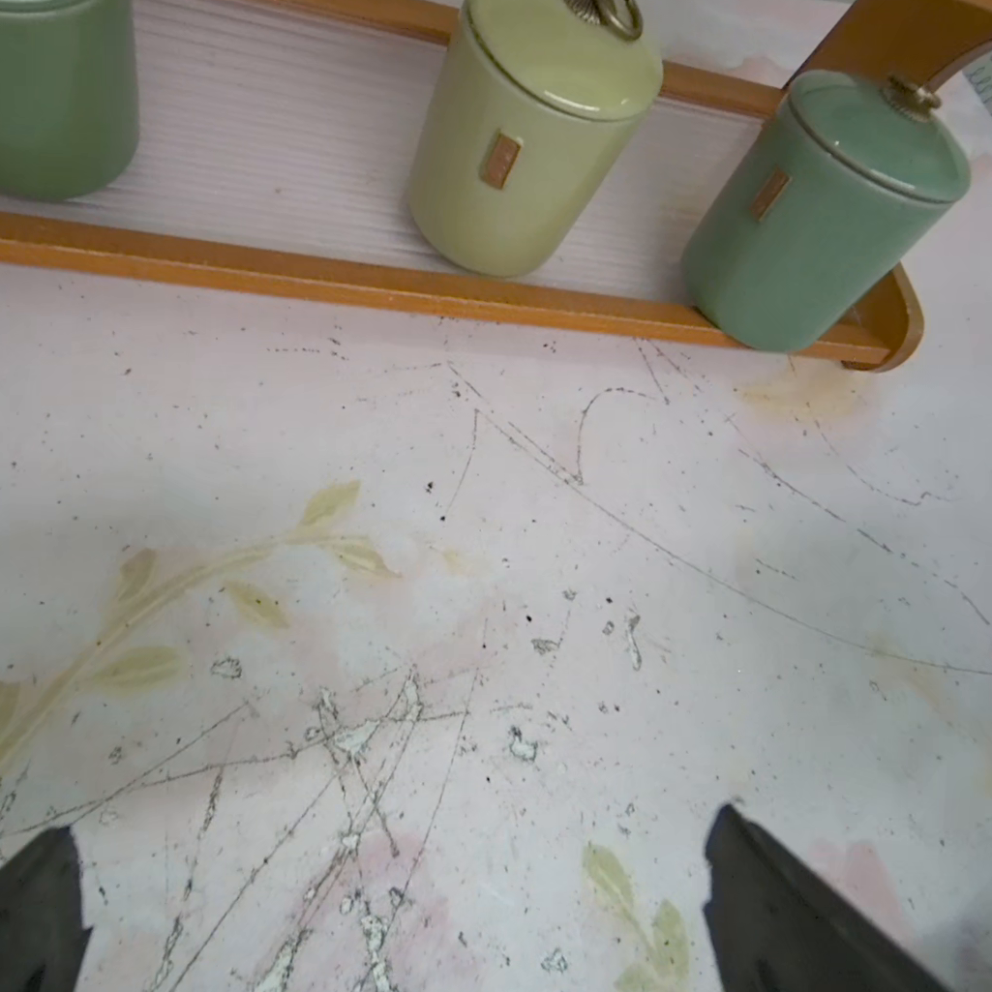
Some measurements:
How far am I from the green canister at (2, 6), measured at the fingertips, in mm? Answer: About 235mm straight-line.
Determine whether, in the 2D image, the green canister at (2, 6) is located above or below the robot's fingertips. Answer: In the 2D image, the green canister at (2, 6) is above the robot's fingertips.
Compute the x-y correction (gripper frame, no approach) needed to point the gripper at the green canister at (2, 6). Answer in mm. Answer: Shift 115mm to the left and 121mm up.
